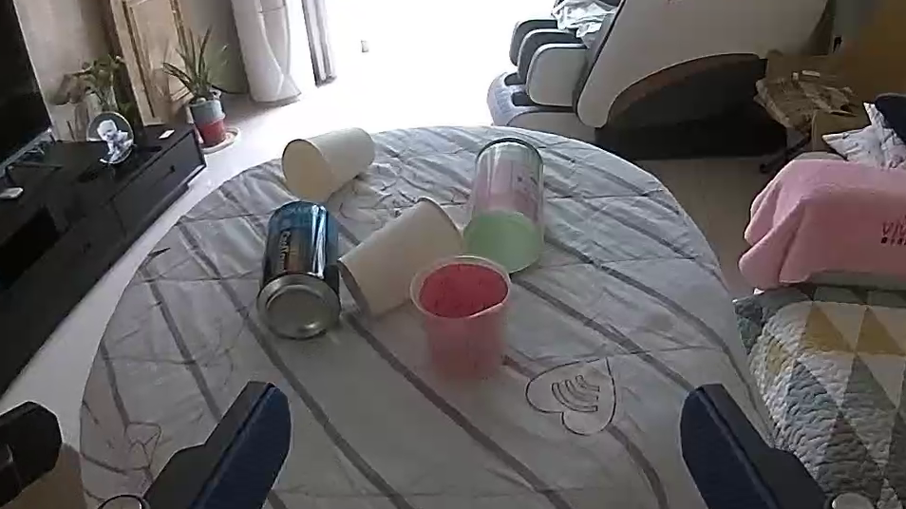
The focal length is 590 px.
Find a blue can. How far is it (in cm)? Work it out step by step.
Pixel: (301, 267)
Edges: (262, 270), (340, 270)
Apparent size = 340 - 262 = 78 px
Physical size ~ 6.0 cm
Depth = focal length * physical size / apparent size = 590 * 6.0 / 78 = 45.4 cm
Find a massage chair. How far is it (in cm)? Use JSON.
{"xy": [684, 63], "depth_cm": 183.6}
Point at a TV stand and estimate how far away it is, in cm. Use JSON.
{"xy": [19, 253], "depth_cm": 138.8}
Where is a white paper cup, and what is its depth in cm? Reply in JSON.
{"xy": [401, 257], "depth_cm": 44.2}
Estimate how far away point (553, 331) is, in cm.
43.1
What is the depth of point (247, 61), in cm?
274.0
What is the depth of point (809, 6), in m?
1.798
